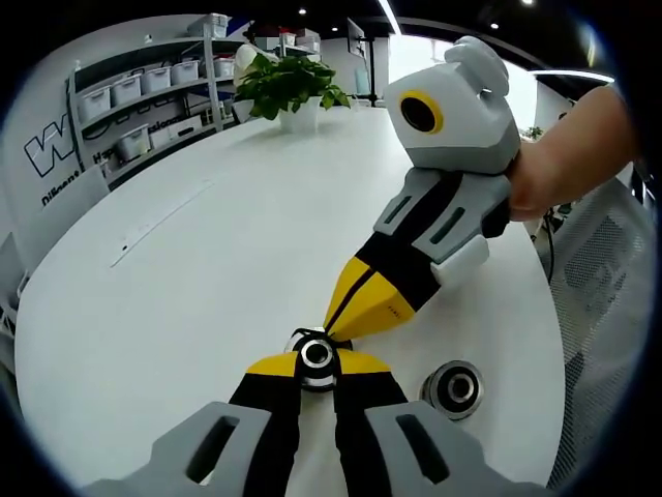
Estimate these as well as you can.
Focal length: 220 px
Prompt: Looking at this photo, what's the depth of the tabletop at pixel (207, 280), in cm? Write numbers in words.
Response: Nineteen centimetres

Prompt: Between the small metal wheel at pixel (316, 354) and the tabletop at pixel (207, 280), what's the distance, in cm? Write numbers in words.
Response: Fourteen centimetres

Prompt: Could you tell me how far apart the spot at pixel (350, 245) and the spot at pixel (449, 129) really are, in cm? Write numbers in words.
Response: Fifteen centimetres

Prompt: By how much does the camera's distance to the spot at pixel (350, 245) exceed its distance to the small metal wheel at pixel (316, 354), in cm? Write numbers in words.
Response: Ten centimetres

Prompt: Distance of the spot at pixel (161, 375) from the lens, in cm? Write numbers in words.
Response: Twelve centimetres

